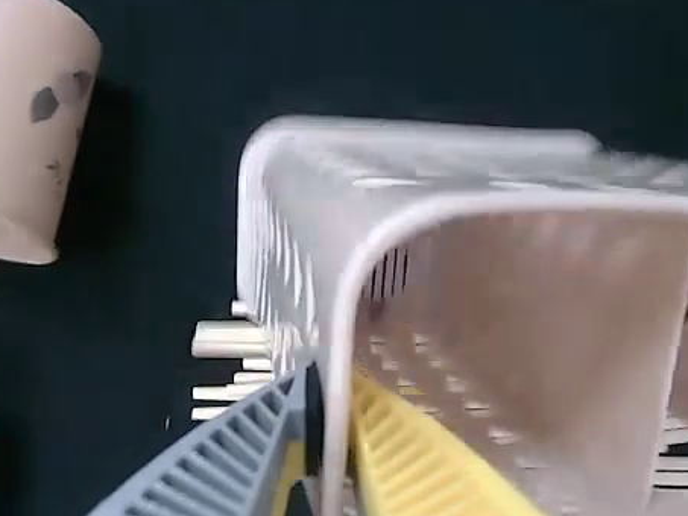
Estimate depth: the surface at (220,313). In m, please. The camera is 0.291 m from the surface at (220,313).
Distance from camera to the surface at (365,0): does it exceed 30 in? no
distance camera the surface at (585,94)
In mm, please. It's 320 mm away.
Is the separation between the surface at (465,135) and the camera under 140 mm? no
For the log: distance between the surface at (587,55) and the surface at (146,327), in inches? Roughly 9.2 in in a straight line.
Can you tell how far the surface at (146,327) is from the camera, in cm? About 28.9 cm.
